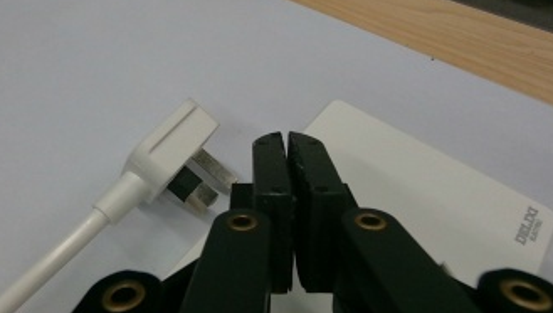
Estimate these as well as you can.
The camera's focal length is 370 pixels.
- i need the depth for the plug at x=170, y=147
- around 12.5 cm
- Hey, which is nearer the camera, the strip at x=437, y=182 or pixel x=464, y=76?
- the strip at x=437, y=182
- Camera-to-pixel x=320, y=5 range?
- around 26.8 cm
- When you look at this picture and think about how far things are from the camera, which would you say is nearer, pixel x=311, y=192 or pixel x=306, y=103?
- pixel x=311, y=192
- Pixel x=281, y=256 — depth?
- around 7.9 cm
